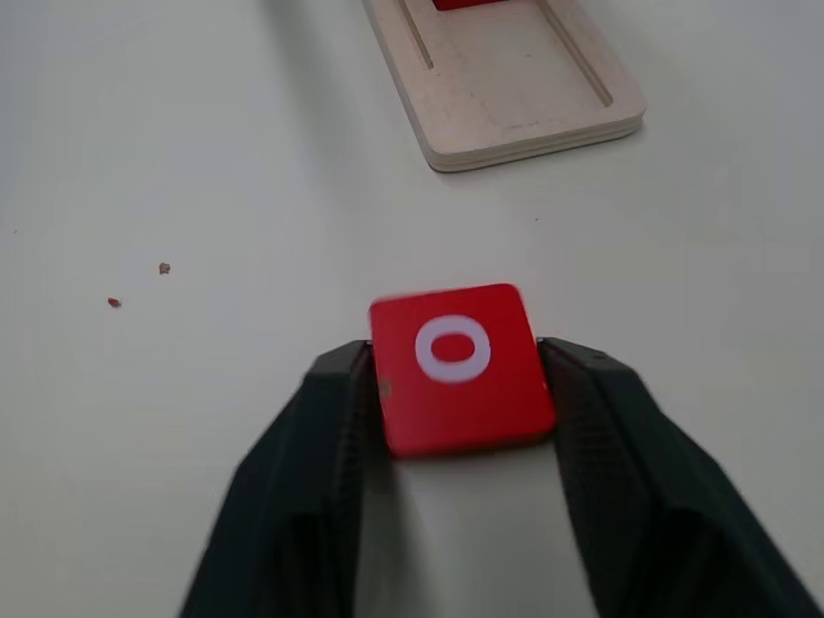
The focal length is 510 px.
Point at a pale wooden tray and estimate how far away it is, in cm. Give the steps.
Location: (510, 80)
Opposite edges: (397, 88), (607, 45)
Span in the image = sqrt((607 - 397)^2 + (88 - 45)^2) = 214 px
Actual span: about 6.2 cm
Distance = focal length * actual span / span in the image = 510 * 6.2 / 214 = 14.8 cm
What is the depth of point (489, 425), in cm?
8.7
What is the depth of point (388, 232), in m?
0.122
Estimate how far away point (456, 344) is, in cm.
9.5
